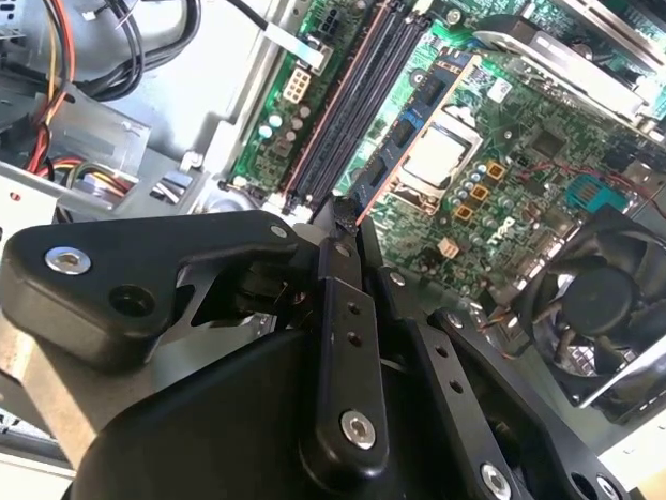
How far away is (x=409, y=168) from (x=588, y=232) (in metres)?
0.122

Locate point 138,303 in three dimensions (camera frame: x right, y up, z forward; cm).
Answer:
(-3.3, -0.9, 7.1)

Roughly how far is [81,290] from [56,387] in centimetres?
1.5

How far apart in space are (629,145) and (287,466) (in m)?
0.327

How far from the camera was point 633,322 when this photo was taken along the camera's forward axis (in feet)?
0.722

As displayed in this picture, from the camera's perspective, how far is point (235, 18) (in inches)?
10.40

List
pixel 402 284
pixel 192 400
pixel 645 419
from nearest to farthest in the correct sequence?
pixel 192 400 < pixel 402 284 < pixel 645 419

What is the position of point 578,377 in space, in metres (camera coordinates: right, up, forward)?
(0.136, -0.071, 0.234)

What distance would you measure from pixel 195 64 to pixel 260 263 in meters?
0.224

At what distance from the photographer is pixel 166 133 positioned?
297 mm

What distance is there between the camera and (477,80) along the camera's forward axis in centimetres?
27.3

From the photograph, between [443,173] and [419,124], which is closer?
[419,124]

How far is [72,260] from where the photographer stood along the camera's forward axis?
0.069m

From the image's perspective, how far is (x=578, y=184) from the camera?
0.307 metres

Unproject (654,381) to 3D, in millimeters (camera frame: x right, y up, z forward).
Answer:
(164, -67, 215)

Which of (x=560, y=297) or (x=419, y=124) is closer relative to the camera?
(x=419, y=124)

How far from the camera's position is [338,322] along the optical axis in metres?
0.086

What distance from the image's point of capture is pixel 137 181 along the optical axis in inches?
10.19

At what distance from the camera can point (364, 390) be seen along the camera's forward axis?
0.072 meters

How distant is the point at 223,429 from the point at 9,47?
291 millimetres

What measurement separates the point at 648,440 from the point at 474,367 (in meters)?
0.183

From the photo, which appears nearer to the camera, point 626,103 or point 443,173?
point 626,103

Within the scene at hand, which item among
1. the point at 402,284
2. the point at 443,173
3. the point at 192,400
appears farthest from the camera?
the point at 443,173
